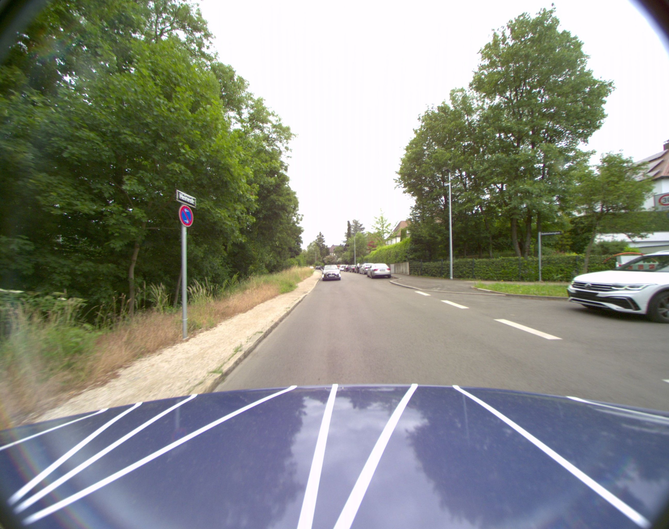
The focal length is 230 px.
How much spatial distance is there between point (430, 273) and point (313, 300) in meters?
12.5

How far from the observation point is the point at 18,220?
7.25 meters

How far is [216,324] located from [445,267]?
659 inches

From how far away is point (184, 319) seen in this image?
595 centimetres

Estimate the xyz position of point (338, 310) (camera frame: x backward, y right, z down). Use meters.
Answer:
(-8.38, 0.09, 1.56)

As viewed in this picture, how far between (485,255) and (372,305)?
59.0 feet

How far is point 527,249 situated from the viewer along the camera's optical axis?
18658mm

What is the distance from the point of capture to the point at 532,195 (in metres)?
15.6

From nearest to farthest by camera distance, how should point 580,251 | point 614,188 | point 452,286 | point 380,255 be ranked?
point 614,188
point 452,286
point 580,251
point 380,255

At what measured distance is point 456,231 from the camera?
61.0 ft

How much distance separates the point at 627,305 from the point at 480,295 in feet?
17.5

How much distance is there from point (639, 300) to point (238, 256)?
2444 centimetres

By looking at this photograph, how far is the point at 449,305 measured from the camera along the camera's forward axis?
8545mm

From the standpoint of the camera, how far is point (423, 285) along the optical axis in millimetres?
14918

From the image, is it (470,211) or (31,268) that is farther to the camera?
(470,211)

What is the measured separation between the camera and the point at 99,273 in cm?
677

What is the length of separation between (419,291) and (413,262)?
34.7 ft

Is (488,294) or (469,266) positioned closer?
(488,294)

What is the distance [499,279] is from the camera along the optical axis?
49.8ft

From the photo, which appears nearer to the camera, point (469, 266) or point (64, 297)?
point (64, 297)

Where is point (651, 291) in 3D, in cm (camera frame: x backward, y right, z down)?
(-517, 693, 54)

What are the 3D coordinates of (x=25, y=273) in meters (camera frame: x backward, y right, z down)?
(-5.50, -7.27, 0.15)

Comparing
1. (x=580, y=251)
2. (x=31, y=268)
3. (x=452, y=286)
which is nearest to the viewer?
(x=31, y=268)
